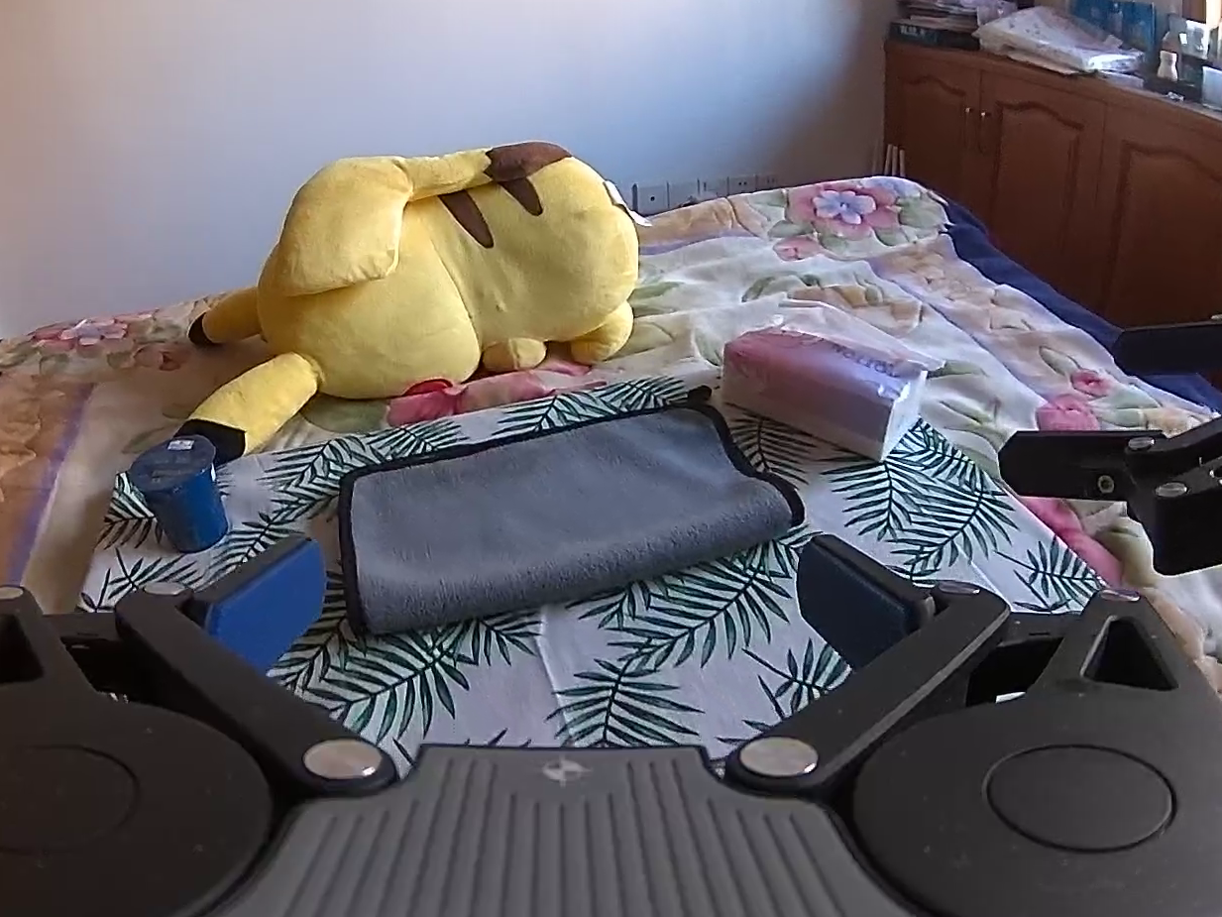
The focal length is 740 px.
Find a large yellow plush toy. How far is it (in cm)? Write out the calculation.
Position in the image: (407, 273)
Edges: (362, 159), (422, 382)
Size in pixels = √((422 − 362)² + (382 − 159)²) = 231 px
True size ≈ 22.5 cm
Distance from the camera = focal length × true size ÷ size in pixels = 740 × 22.5 ÷ 231 = 72.1 cm
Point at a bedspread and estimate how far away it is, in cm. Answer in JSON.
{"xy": [705, 653], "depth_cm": 39.6}
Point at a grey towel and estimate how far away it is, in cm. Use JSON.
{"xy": [567, 515], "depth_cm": 50.1}
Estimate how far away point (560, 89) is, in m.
1.655
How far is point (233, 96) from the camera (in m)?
1.468
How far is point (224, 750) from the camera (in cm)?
5.8
